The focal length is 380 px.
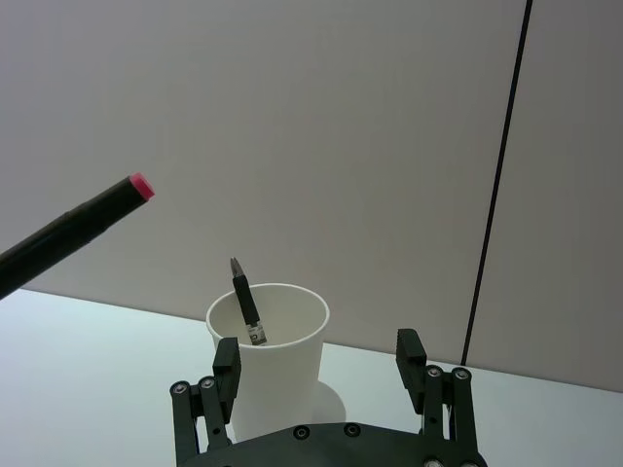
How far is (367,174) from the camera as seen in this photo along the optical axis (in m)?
0.361

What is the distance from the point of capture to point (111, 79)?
399mm

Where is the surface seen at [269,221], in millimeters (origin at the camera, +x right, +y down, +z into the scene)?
(-42, -13, 408)

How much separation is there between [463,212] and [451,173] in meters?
0.038

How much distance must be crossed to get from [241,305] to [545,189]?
0.272 m

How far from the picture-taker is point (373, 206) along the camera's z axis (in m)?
0.371

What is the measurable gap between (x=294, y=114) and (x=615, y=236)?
0.976 ft

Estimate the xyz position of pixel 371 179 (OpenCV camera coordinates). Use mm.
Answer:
(59, -51, 361)

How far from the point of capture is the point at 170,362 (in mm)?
404

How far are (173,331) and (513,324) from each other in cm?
37.0

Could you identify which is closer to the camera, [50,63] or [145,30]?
[145,30]

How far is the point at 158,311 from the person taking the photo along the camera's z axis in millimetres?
491

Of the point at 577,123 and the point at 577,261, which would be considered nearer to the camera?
the point at 577,123

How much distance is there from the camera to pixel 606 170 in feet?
0.998

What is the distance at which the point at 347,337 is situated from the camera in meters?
0.429

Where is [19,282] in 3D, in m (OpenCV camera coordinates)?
(-0.131, 0.022, 0.173)

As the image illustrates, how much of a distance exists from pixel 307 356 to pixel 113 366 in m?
0.250

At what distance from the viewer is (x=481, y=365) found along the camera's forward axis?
395 mm

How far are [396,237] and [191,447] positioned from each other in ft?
0.951

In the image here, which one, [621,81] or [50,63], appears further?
[50,63]

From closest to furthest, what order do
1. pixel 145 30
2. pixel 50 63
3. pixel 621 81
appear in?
pixel 621 81 → pixel 145 30 → pixel 50 63

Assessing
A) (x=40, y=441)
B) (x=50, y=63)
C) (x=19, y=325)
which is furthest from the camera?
(x=19, y=325)

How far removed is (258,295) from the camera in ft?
1.055
